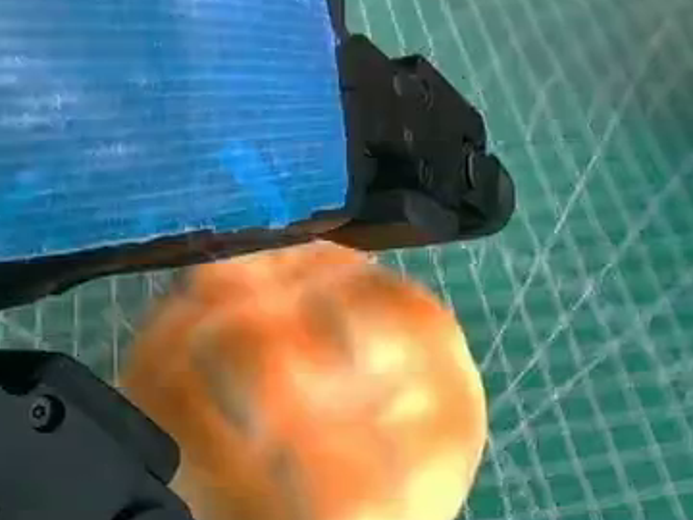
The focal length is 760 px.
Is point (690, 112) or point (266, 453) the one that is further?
point (690, 112)

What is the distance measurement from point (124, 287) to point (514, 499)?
109 mm

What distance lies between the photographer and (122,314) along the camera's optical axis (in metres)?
0.19

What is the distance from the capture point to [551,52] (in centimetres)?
25.5

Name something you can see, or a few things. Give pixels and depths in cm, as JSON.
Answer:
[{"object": "round bun", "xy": [305, 413], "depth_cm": 11.5}]

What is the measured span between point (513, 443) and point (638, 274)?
6.3 cm

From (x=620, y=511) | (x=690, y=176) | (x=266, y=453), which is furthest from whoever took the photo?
(x=690, y=176)

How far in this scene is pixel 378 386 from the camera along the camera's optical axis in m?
0.12

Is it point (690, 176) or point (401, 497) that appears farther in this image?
point (690, 176)

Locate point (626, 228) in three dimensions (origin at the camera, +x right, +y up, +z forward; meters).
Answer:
(0.079, 0.009, 0.213)

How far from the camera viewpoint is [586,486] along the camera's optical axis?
0.17 m

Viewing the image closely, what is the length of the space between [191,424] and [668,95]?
196 mm

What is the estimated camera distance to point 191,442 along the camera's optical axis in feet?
0.39

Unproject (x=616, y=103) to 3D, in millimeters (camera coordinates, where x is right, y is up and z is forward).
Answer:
(85, 49, 242)

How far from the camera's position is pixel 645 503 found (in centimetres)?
16.5

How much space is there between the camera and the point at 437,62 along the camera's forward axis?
250 millimetres

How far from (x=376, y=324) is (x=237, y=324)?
0.073ft

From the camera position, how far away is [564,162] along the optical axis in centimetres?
22.7
